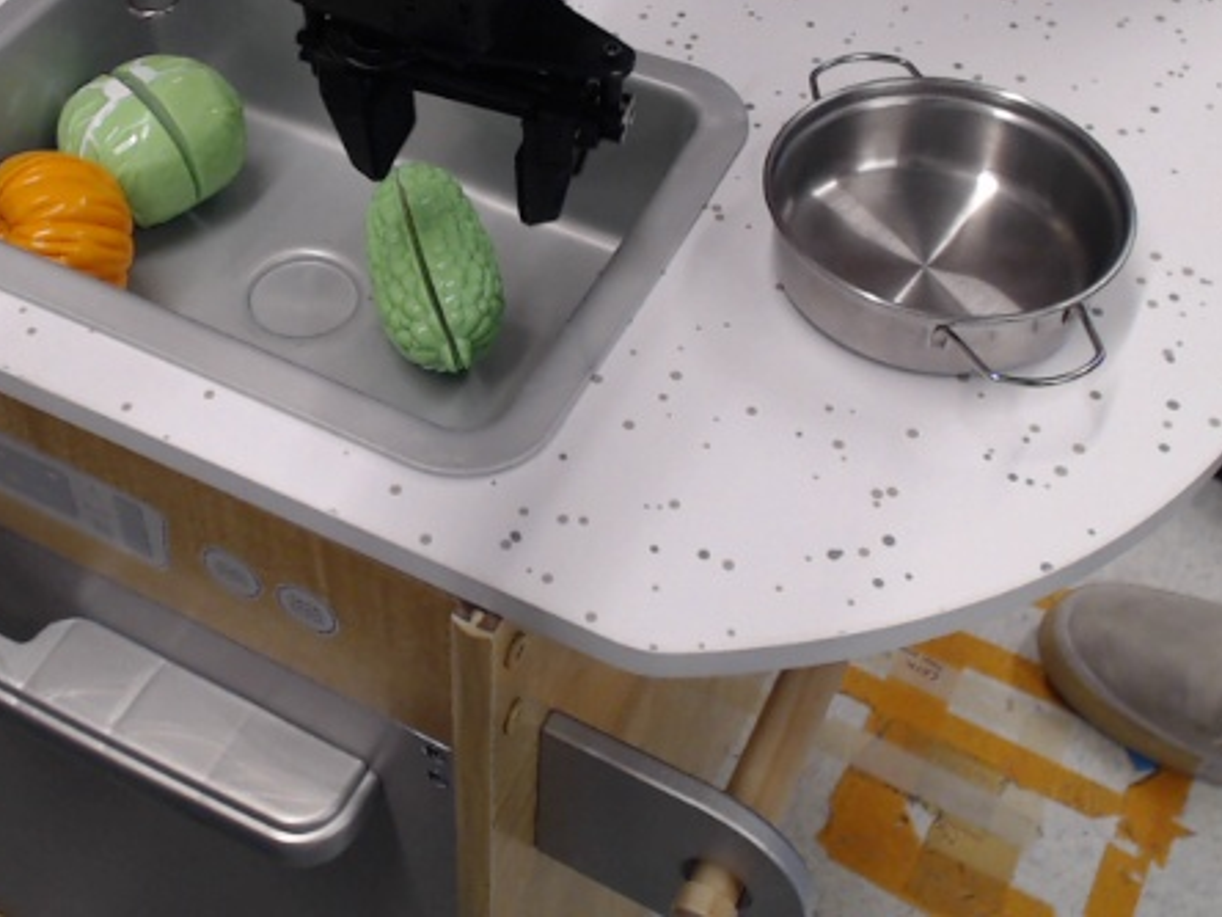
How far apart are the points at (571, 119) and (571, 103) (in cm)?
0.5
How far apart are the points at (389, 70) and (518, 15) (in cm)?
4.4
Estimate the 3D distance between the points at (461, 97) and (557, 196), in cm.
4.0
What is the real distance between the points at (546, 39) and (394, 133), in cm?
8.0
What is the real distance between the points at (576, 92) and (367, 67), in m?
0.06
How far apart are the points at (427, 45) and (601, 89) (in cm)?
4.9
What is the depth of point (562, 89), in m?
0.46
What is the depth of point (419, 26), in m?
0.46
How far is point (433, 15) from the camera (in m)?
0.45
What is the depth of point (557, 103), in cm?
46.1
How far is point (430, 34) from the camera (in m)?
0.46
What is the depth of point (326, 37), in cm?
48.2
